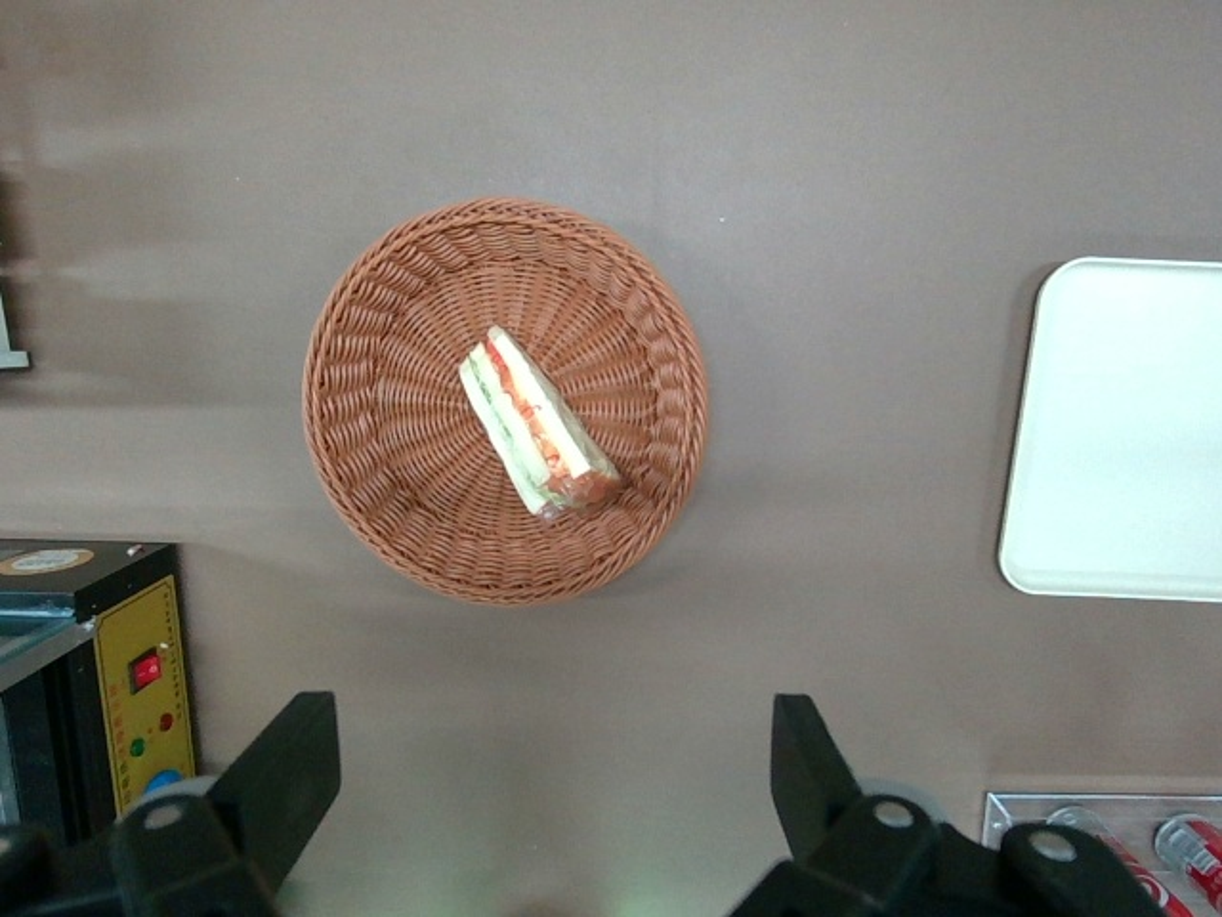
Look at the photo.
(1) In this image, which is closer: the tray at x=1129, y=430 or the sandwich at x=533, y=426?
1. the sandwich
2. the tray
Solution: 1.
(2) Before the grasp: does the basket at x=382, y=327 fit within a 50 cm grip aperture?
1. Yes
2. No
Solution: 1.
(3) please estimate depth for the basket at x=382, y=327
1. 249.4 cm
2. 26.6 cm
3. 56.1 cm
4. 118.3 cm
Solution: 3.
